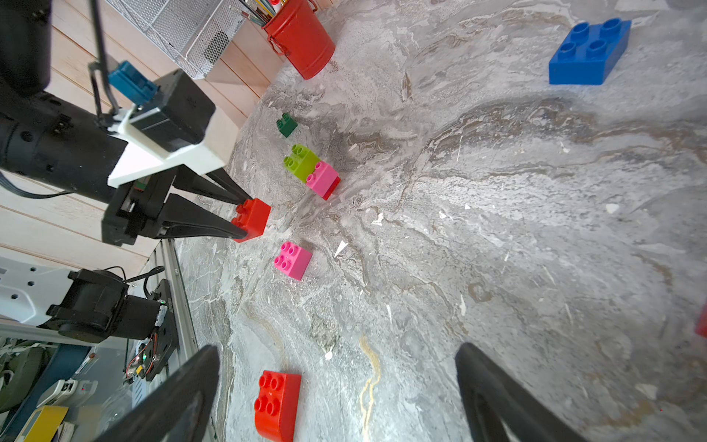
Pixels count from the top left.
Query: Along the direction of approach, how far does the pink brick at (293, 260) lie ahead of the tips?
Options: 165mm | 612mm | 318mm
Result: 165mm
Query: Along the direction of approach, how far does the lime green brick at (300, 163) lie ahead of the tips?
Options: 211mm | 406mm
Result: 211mm
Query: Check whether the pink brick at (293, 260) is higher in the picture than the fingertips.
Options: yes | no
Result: yes
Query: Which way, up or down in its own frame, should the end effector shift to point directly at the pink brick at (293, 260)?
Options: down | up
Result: down
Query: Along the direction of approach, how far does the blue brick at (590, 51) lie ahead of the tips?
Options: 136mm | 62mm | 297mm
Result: 136mm
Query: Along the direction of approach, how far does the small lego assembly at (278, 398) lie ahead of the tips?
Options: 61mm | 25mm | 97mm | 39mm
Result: 61mm
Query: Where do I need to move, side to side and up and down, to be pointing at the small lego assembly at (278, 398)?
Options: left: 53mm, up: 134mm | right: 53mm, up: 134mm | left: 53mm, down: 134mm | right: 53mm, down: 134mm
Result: left: 53mm, down: 134mm
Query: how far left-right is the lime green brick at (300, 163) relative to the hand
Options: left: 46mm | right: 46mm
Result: left: 46mm
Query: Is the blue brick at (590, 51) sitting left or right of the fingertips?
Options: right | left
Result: right
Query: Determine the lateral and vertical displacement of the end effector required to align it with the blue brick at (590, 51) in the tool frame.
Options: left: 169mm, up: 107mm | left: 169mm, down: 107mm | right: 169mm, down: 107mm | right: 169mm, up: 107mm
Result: right: 169mm, up: 107mm
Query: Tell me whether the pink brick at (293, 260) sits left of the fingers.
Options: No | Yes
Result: Yes
